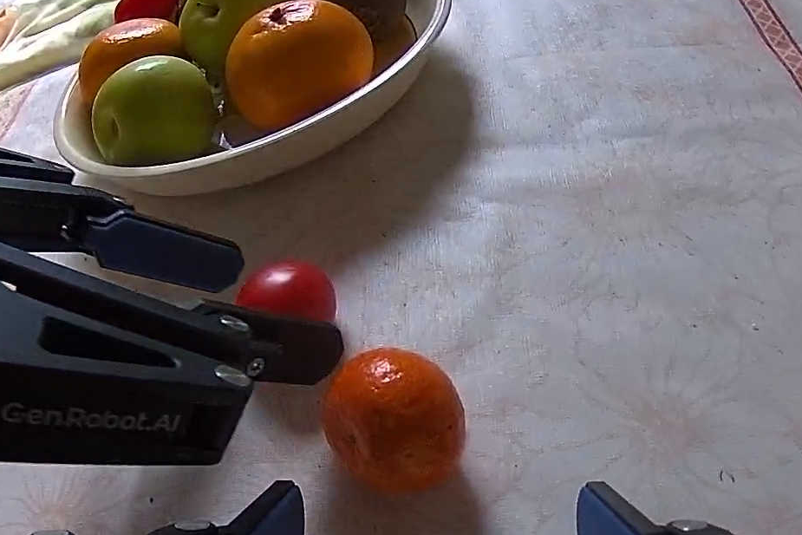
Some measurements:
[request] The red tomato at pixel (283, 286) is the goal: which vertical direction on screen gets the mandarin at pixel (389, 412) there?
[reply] Up.
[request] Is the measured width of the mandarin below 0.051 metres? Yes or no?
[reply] Yes.
